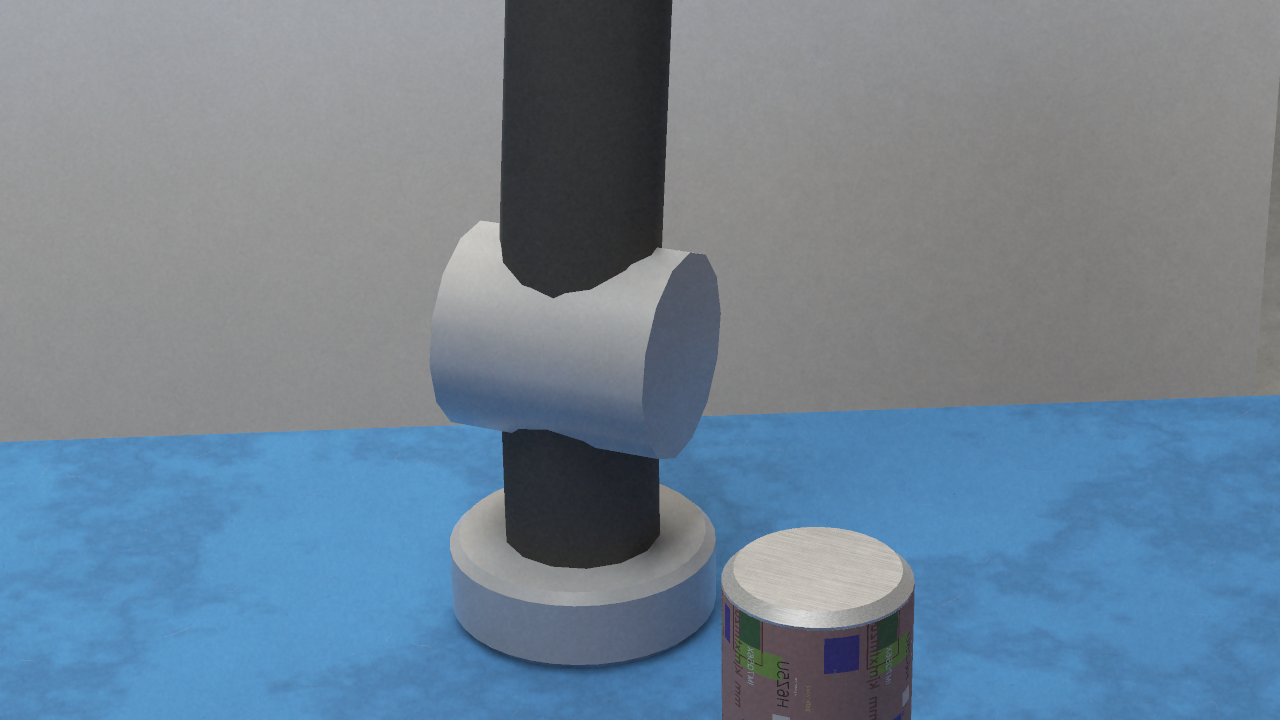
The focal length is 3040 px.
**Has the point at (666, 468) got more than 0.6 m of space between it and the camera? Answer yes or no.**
Yes

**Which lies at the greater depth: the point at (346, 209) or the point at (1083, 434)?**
point at (346, 209)

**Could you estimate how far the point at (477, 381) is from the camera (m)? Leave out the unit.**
1.18

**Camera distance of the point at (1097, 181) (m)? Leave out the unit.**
1.68

